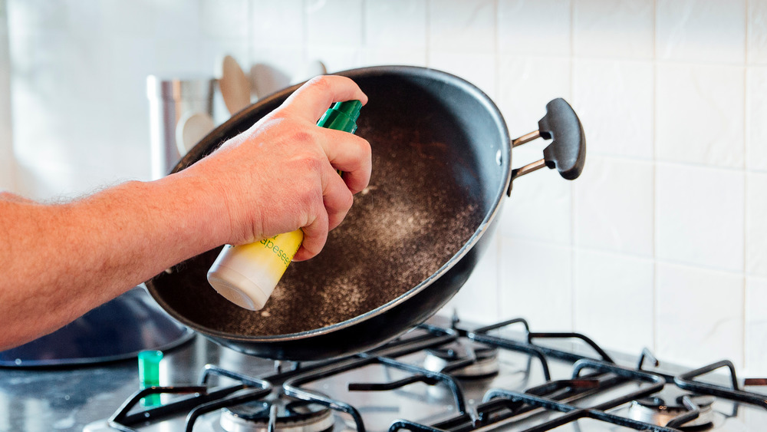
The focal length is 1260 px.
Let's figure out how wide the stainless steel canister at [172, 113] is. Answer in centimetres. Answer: 8.9cm
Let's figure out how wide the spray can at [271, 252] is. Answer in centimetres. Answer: 5.4cm
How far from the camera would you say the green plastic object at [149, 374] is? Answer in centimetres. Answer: 128.2cm
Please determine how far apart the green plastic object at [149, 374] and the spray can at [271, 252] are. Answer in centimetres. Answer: 31.6cm
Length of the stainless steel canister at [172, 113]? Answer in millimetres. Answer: 143mm
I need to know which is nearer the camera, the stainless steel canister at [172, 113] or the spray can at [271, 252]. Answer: the spray can
